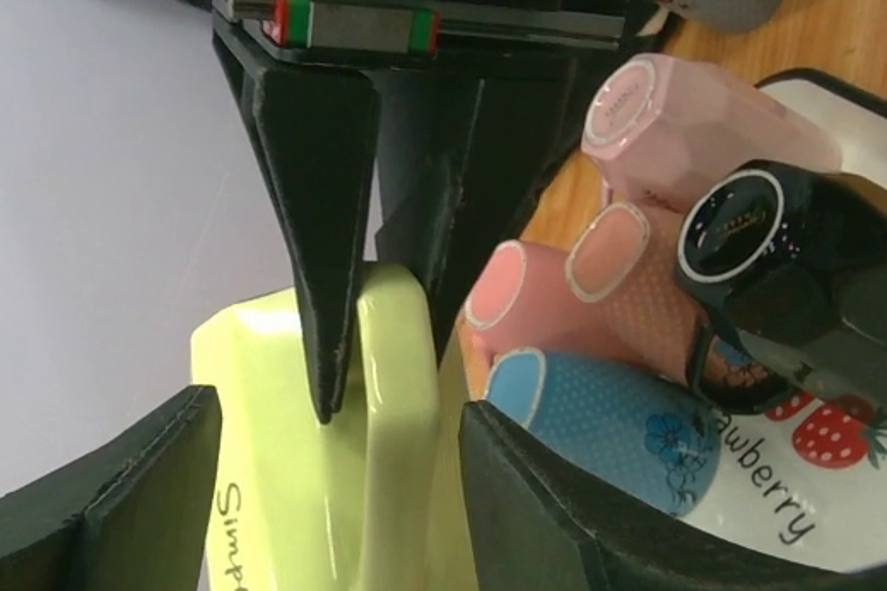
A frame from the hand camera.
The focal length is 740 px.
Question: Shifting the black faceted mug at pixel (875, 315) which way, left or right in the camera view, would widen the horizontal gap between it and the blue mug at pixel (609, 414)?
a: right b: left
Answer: a: right

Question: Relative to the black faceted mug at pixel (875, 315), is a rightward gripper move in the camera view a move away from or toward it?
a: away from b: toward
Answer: b: toward

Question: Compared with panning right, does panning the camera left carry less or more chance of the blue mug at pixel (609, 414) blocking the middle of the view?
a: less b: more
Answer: a: less

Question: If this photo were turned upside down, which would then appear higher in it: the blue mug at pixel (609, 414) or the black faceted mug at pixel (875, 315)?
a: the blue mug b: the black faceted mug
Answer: a: the blue mug

